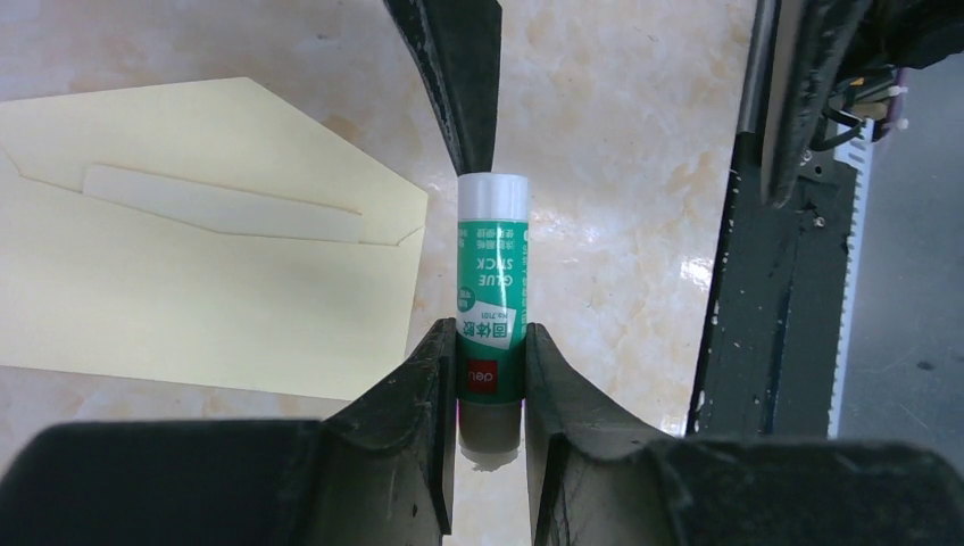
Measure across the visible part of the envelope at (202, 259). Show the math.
True size ≈ 17.0 cm
Endpoints: (190, 382), (221, 79)
Apparent size = √((221 - 190)² + (382 - 79)²) = 305 px
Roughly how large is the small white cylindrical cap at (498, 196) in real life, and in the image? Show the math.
True size ≈ 1.8 cm
Endpoints: (458, 196), (527, 197)
Apparent size = √((527 - 458)² + (197 - 196)²) = 69 px
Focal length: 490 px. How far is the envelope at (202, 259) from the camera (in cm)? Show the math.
Distance from the camera = focal length × true size / apparent size = 490 × 17.0 / 305 = 27.3 cm
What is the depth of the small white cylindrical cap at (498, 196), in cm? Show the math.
Distance from the camera = focal length × true size / apparent size = 490 × 1.8 / 69 = 12.8 cm
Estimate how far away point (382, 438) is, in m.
0.067
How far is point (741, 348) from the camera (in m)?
0.362
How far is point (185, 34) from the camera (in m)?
0.275
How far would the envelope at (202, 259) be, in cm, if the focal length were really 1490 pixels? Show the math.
Distance from the camera = focal length × true size / apparent size = 1490 × 17.0 / 305 = 83.0 cm
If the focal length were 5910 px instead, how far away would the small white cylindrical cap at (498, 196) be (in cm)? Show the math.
Distance from the camera = focal length × true size / apparent size = 5910 × 1.8 / 69 = 154.2 cm
